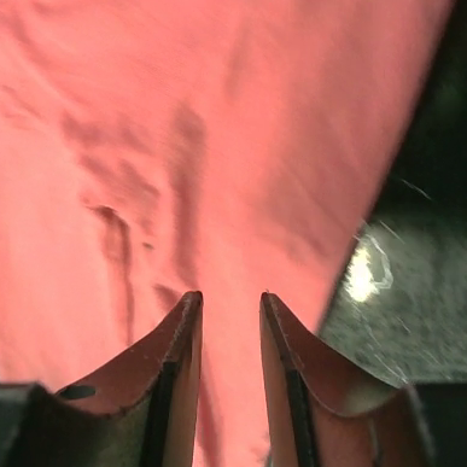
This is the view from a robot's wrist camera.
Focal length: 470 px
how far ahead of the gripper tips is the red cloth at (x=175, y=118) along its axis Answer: Approximately 6.2 cm
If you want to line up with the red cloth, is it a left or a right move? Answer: Left
